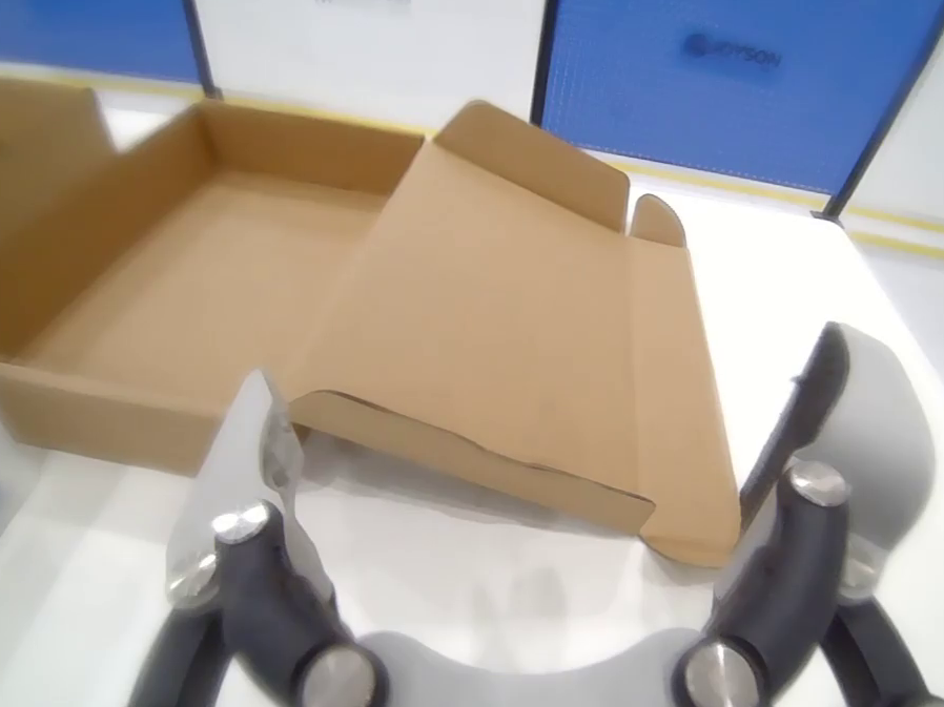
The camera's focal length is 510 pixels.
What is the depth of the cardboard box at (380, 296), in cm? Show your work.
Actual span ~ 48.7 cm
Opposite edges: (12, 231), (708, 354)
Span in the image = sqrt((708 - 12)**2 + (354 - 231)**2) = 707 px
Depth = focal length * actual span / span in the image = 510 * 48.7 / 707 = 35.1 cm
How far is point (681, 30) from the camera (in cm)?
196.8
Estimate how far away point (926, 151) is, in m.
2.28
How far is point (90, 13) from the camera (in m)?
2.02
